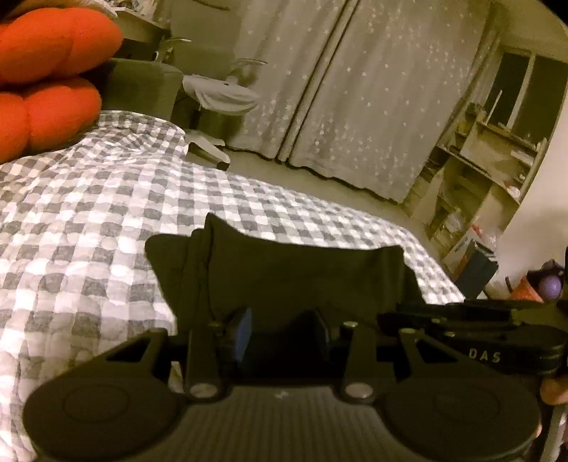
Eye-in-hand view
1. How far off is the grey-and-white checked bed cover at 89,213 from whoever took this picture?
179mm
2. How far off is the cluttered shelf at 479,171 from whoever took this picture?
1468mm
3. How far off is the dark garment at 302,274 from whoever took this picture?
199mm
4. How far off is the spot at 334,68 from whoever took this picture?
1412mm
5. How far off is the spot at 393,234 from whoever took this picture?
410mm
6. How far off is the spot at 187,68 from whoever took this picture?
1110mm
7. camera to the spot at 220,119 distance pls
1531mm
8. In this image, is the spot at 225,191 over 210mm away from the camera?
Yes
